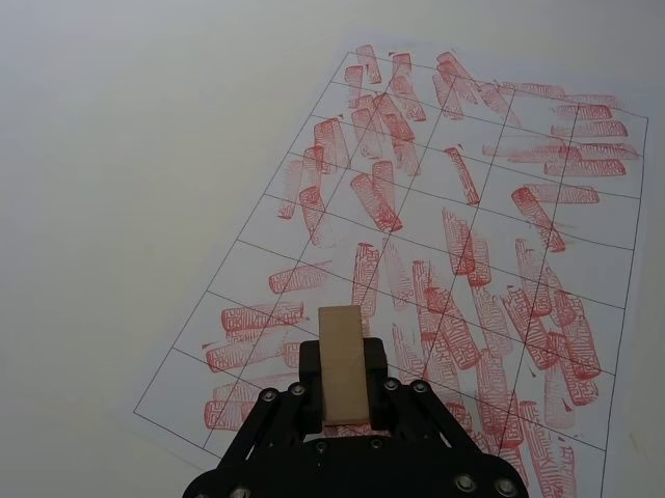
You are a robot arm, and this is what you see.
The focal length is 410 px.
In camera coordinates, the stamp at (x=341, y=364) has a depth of 16 centimeters.
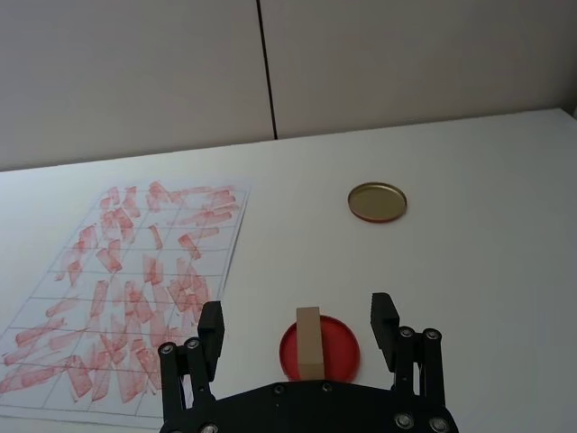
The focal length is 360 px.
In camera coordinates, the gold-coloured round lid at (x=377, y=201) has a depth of 40 centimeters.
